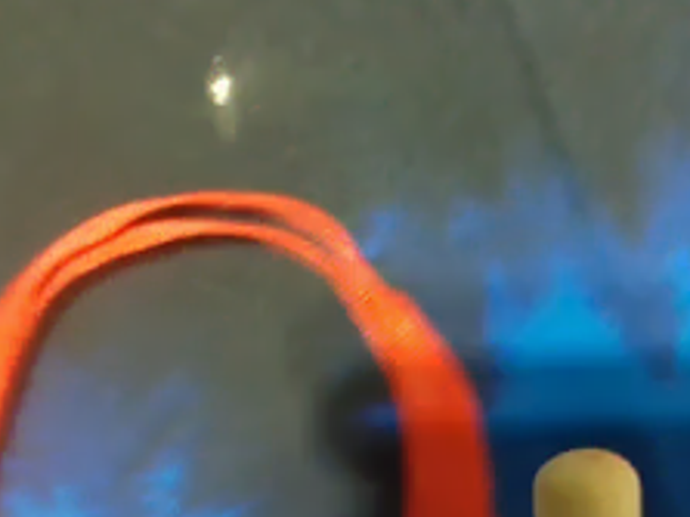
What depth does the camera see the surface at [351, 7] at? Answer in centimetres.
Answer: It's 32.0 centimetres away.
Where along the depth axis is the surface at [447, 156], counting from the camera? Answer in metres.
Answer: Somewhere near 0.322 metres.
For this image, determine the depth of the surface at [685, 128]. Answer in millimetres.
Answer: About 323 millimetres.
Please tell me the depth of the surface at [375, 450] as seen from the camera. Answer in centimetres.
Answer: Close to 32.4 centimetres.
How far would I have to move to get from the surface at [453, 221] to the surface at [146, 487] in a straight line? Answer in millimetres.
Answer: Close to 94 millimetres.
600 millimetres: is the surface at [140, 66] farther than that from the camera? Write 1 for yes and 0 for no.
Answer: 0
